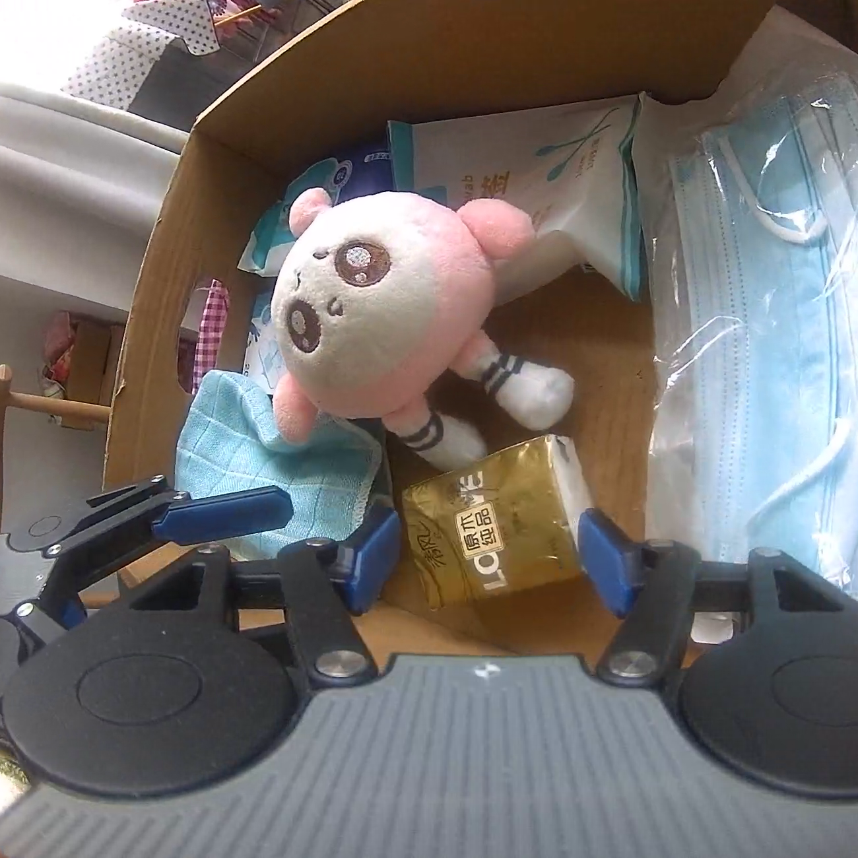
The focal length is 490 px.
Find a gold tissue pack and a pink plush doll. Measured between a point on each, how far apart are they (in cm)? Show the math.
Gold tissue pack: pixel (494, 528), depth ≈ 16.2 cm
Pink plush doll: pixel (374, 318), depth ≈ 16.5 cm
Offset across the image ≈ 8.3 cm
Depth offset = 16.5 - 16.2 = 0.3 cm
Total distance = √(offset across the image² + depth offset²) = √(8.3² + 0.3²) = 8.3 cm
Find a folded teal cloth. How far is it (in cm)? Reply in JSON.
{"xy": [267, 462], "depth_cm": 26.4}
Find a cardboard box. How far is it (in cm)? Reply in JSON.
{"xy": [150, 278], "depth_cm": 25.1}
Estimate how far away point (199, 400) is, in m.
0.280
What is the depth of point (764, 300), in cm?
14.3
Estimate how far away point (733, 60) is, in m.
0.159
